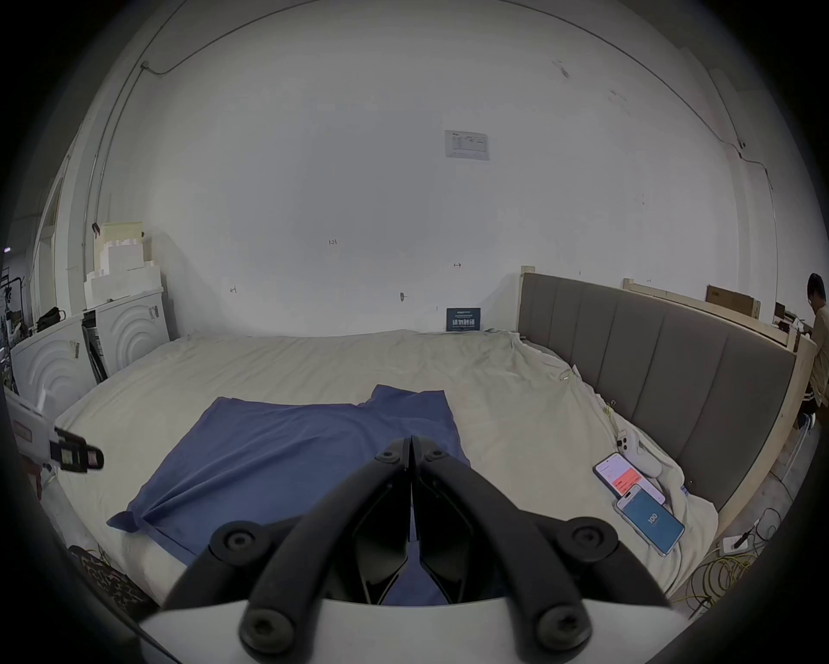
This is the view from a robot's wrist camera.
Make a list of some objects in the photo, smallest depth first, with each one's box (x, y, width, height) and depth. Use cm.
- blue cloth: [108, 385, 360, 220]; 37.3 cm
- dark rectangular sign: [446, 308, 35, 24]; 124.7 cm

